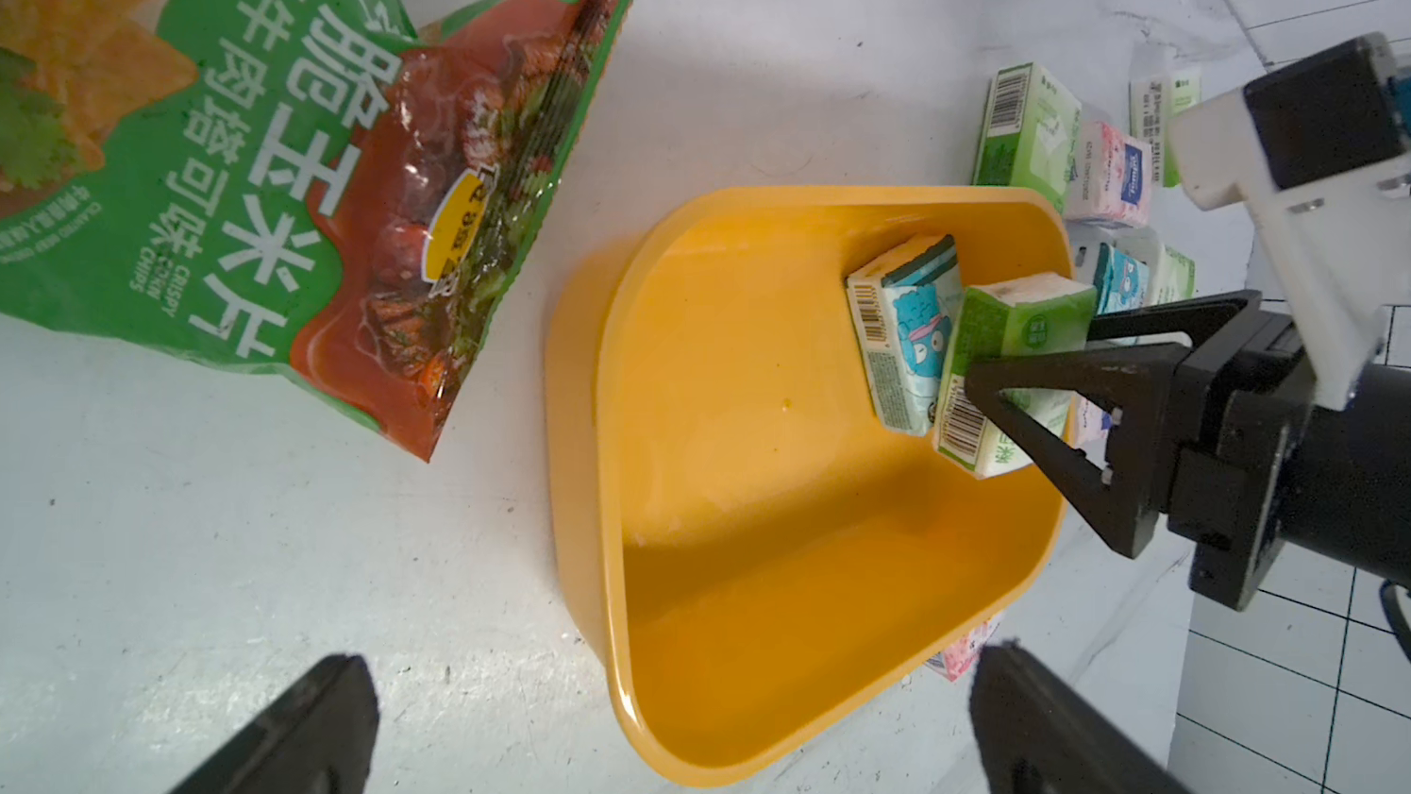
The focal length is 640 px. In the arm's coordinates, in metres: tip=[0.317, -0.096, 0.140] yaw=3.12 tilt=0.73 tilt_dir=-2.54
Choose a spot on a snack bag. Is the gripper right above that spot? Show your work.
Snack bag: at (105, 107)
Going straight down, the gripper lands at: (420, 469)
Error right in the picture ≈ -0.065 m
Error up in the picture ≈ 0.086 m
Picture right, in the arm's axes = (cos(yaw), sin(yaw)) = (cos(3.12), sin(3.12)) = (-1.000, 0.022)
Picture up, in the arm's axes = (-sin(yaw), cos(yaw)) = (-0.022, -1.000)
Move = error right * picture right + error up * picture up = -0.065 * (-1.000, 0.022) + 0.086 * (-0.022, -1.000) = (0.063, -0.087) m
Target = tip + move = (0.317, -0.096) + (0.063, -0.087) = (0.380, -0.183) m
Distance to move = sqrt(0.063^2 + (-0.087)^2) = 0.107 m
Lined up (within 0.02 m)? 0.107 >= 0.02, so no
